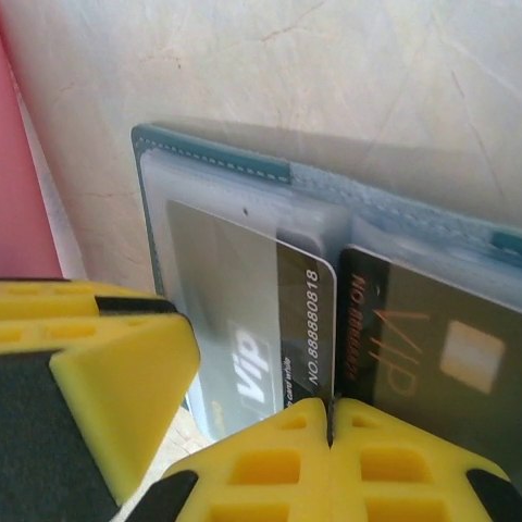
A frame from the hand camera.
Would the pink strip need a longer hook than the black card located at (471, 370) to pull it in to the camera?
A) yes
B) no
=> A) yes
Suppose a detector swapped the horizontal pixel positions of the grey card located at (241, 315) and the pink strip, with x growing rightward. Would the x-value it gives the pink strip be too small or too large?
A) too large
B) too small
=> A) too large
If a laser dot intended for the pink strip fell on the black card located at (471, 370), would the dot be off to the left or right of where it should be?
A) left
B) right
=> B) right
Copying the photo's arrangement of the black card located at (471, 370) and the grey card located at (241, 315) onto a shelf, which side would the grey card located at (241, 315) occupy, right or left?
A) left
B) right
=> A) left
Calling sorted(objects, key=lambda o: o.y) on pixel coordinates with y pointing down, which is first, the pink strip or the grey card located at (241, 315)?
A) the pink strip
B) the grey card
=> A) the pink strip
